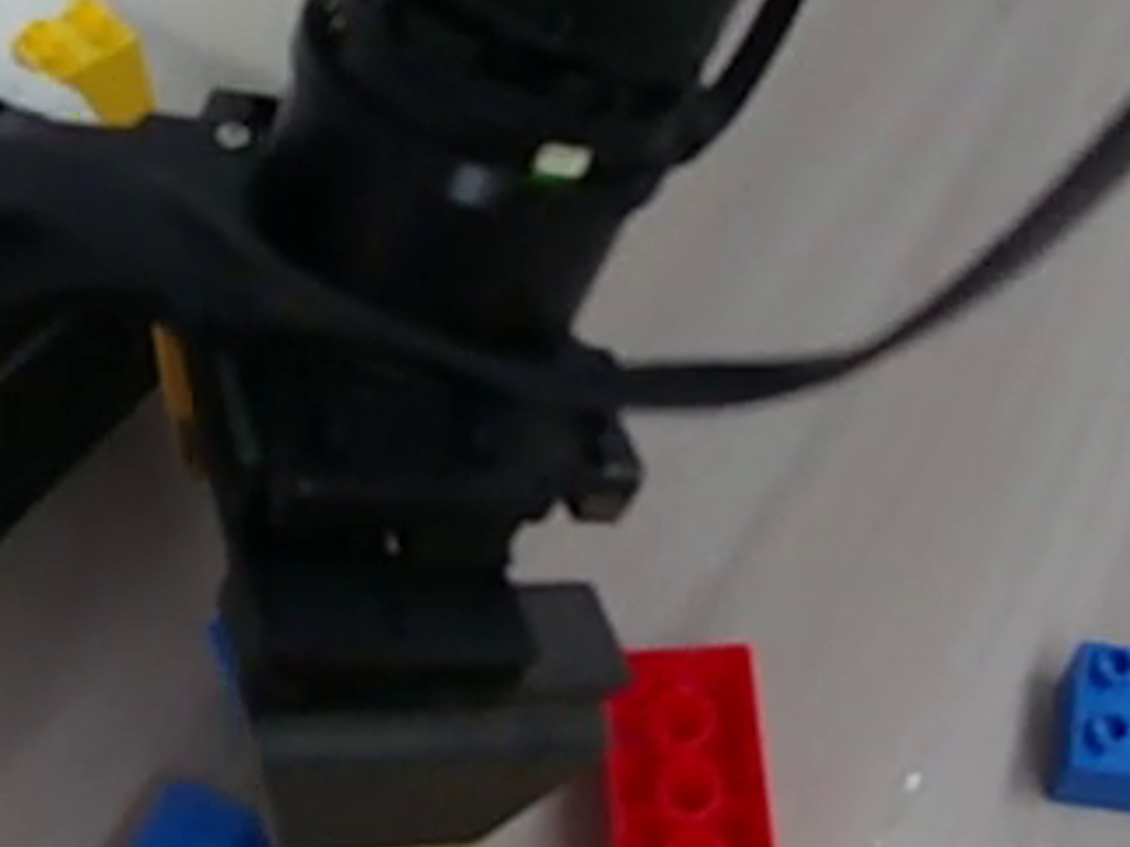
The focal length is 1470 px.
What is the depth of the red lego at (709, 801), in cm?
29.0
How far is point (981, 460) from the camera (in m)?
0.348
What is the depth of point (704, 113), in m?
0.207
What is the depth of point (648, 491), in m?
0.353
